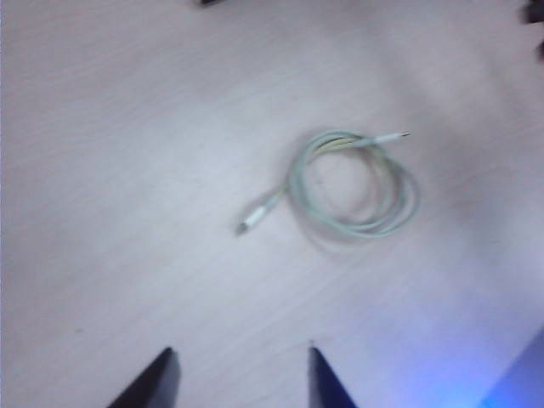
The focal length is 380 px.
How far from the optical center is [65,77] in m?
0.22

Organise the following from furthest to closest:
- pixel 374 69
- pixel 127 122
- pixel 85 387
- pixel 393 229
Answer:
1. pixel 374 69
2. pixel 393 229
3. pixel 127 122
4. pixel 85 387

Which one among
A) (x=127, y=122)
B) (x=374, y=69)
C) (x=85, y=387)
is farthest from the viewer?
(x=374, y=69)

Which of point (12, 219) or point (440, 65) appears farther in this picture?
point (440, 65)

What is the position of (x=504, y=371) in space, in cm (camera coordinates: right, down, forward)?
(15.3, 11.3, 26.3)

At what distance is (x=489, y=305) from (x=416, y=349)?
0.07 meters

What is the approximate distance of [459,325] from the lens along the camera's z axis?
0.26 metres

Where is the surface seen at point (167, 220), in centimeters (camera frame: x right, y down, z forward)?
(-6.4, 0.9, 22.2)

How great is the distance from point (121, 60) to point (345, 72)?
5.96 inches

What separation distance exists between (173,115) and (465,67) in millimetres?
238

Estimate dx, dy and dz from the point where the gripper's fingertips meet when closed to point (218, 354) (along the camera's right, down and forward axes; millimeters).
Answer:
(-24, 45, 118)

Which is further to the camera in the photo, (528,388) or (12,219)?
(528,388)

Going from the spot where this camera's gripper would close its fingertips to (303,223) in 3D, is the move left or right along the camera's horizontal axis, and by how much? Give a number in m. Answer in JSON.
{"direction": "right", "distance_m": 0.024}

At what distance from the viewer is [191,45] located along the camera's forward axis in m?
0.25

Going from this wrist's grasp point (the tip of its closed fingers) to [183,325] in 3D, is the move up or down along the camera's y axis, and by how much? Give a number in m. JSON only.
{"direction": "down", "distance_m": 0.028}

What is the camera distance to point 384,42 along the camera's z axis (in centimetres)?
29.9

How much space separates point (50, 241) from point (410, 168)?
23.1 cm

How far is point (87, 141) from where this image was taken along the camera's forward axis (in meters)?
0.22

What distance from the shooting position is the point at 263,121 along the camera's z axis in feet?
0.83

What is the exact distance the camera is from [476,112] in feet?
1.02

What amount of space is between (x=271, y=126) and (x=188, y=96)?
0.06 metres

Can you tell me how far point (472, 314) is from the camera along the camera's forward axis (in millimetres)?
265

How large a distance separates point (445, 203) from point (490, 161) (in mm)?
58

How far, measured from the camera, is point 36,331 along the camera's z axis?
0.629 ft

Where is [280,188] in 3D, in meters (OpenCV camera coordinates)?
(0.000, -0.011, 0.246)

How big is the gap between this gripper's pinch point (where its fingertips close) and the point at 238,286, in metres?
0.13

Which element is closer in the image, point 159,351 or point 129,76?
point 159,351
